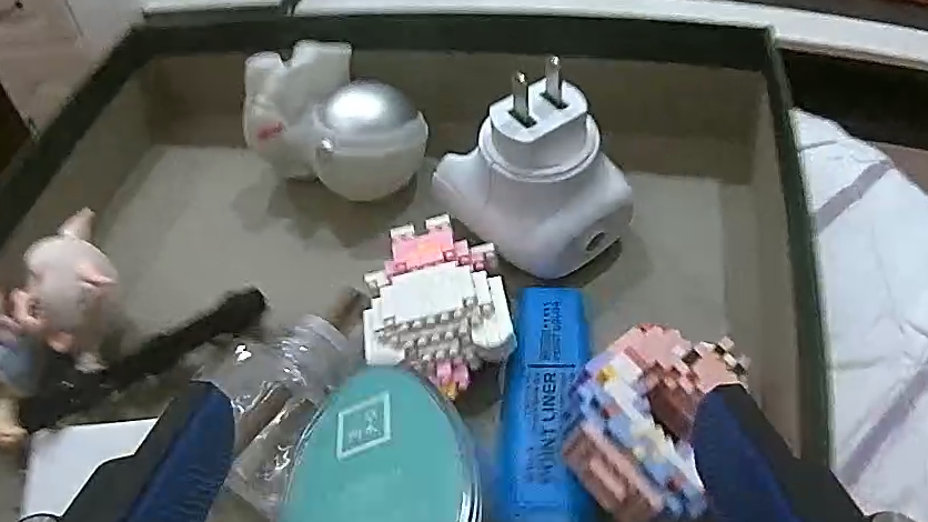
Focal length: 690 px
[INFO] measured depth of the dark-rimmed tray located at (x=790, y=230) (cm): 17.7
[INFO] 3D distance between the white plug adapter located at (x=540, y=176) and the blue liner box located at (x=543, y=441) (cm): 7.6
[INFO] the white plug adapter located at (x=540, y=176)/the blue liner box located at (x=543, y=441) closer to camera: blue liner box
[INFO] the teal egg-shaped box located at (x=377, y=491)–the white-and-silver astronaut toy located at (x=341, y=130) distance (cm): 13.1
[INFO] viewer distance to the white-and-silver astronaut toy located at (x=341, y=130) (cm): 23.4
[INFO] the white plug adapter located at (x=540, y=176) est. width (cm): 5.1
